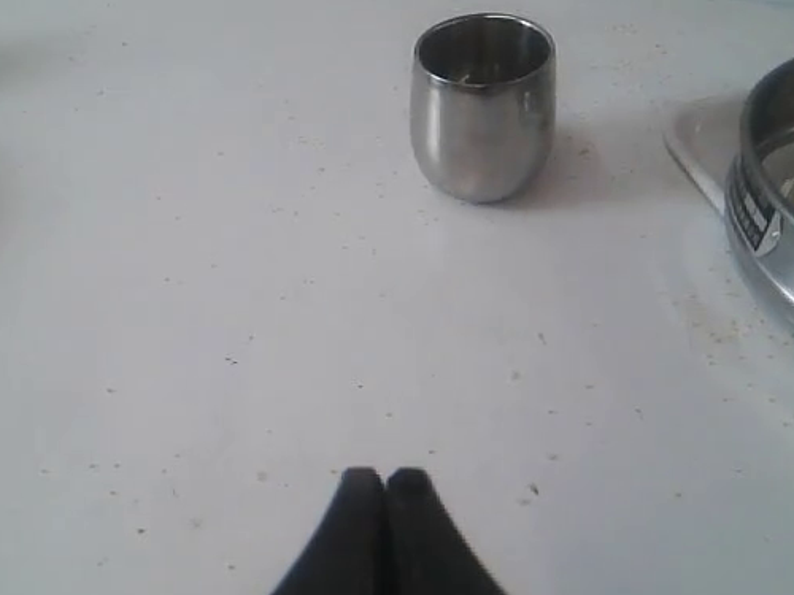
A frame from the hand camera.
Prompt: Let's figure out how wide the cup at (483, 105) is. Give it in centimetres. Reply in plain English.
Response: Edge to edge, the cup at (483, 105) spans 7.4 cm.

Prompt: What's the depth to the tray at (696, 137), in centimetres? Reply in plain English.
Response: Relative to the camera, the tray at (696, 137) sits at a depth of 43.4 cm.

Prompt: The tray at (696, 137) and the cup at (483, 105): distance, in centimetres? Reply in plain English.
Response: The segment joining the tray at (696, 137) and the cup at (483, 105) has a length of 13.5 cm.

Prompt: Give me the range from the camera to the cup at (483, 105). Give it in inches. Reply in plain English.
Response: The cup at (483, 105) lies at roughly 15.0 in from the camera.

